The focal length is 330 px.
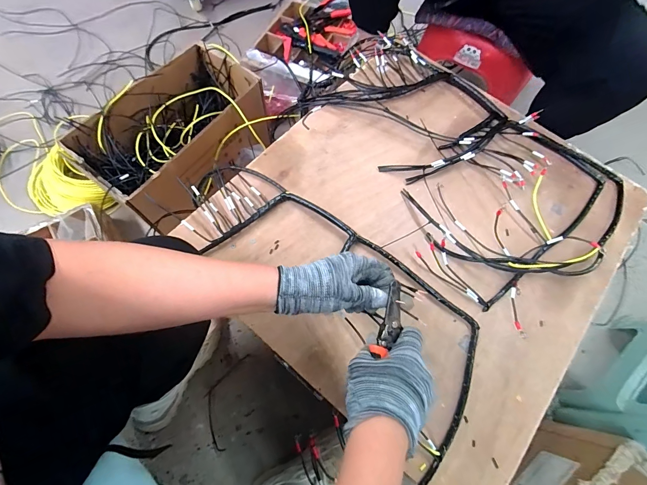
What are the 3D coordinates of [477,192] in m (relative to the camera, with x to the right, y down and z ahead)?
(0.280, -0.090, 0.595)

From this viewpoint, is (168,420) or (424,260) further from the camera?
(168,420)

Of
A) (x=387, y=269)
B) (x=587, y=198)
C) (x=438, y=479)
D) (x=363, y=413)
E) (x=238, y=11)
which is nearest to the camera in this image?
(x=363, y=413)

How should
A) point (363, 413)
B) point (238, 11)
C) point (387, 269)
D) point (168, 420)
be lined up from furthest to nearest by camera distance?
1. point (238, 11)
2. point (168, 420)
3. point (387, 269)
4. point (363, 413)

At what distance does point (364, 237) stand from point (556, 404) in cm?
61.4

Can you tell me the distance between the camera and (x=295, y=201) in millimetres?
563

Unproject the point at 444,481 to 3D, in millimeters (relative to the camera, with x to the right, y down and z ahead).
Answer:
(156, 309, 424)

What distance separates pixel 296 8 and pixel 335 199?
31.44 inches

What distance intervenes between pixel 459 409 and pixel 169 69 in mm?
860

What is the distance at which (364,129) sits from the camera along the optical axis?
62.7cm

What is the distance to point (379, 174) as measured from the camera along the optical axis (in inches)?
23.50

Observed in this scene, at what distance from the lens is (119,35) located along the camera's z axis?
107.0cm

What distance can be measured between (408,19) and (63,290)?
130.5cm

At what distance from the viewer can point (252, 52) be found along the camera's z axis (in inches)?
36.98

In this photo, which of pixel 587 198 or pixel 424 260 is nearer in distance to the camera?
pixel 424 260

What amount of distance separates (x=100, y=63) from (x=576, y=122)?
1278 mm

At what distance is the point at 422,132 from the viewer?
619 mm

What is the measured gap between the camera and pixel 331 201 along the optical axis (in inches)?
22.55

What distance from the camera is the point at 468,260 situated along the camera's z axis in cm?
53.0

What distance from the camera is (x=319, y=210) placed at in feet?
1.805

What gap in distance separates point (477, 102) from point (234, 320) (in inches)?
28.08

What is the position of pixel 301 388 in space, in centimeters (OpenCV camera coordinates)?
(-4.8, 31.7, 71.4)

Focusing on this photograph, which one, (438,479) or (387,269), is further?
(438,479)
